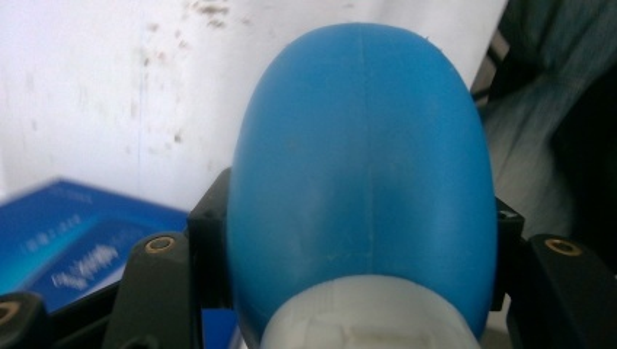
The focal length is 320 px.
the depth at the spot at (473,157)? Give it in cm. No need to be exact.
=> approximately 7 centimeters
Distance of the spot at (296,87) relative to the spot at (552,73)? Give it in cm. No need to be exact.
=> approximately 46 centimeters
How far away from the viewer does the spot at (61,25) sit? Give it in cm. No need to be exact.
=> approximately 28 centimeters
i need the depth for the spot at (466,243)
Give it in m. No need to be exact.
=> approximately 0.06 meters
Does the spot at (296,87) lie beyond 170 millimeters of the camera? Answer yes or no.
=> no
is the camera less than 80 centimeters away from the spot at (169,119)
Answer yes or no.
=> yes
